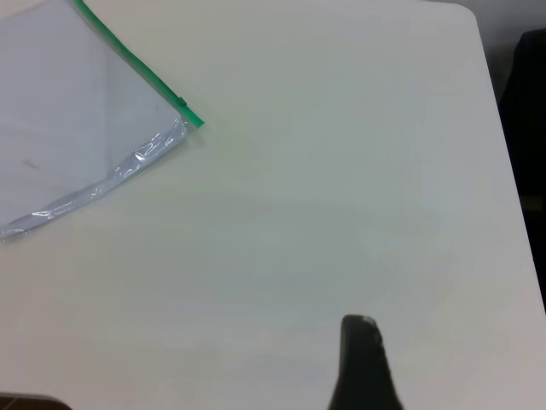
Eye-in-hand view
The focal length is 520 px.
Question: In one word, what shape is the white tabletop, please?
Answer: Rectangular

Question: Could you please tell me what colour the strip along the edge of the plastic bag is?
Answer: Green

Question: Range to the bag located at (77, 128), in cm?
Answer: 56.3 centimetres

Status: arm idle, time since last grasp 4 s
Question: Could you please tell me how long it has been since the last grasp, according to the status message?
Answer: 4 seconds

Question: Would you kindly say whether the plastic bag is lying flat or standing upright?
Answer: Lying flat

